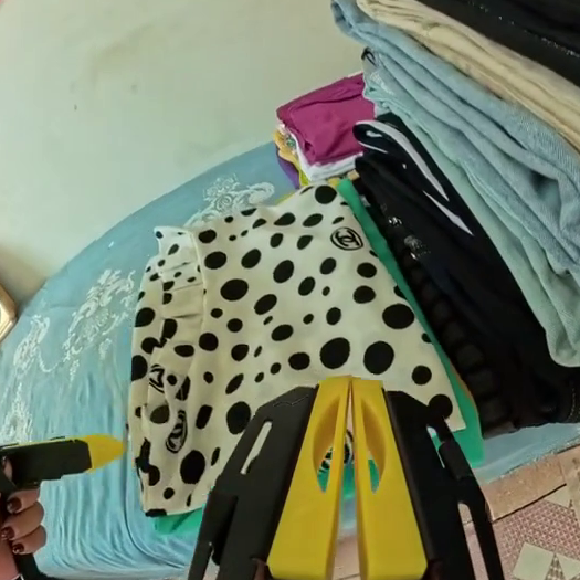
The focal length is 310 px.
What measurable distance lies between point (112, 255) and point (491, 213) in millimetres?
1075

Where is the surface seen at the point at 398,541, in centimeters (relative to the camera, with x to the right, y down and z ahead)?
(2.2, 5.3, 4.8)

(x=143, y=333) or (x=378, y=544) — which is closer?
(x=378, y=544)

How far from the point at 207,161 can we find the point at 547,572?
1722mm

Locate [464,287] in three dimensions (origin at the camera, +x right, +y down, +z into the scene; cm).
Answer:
(16.2, -1.0, 26.6)

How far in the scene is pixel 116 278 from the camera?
34.16 inches

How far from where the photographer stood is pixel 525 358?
0.206 m

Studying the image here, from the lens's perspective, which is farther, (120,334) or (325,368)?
(120,334)

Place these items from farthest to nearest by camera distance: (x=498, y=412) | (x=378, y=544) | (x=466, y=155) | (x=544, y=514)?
1. (x=544, y=514)
2. (x=498, y=412)
3. (x=466, y=155)
4. (x=378, y=544)

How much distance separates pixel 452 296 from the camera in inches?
10.93

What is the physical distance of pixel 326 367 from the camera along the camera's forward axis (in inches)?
10.56

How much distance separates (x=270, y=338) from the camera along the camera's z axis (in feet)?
1.056

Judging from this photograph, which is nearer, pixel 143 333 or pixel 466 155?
pixel 466 155

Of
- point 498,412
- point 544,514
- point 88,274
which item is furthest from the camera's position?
point 88,274

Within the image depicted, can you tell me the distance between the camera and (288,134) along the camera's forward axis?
0.784 meters

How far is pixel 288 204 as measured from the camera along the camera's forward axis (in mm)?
448

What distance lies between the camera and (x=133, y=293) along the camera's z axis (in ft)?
2.530

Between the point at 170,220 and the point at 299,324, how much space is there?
0.768 meters

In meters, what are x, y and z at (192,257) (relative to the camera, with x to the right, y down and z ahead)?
(-0.133, -0.048, 0.429)

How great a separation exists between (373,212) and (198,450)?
0.376 meters

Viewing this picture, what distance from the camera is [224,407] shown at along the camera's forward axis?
28.6 centimetres

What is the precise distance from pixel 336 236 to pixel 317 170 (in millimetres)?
314

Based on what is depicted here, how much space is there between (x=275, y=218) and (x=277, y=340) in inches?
7.83
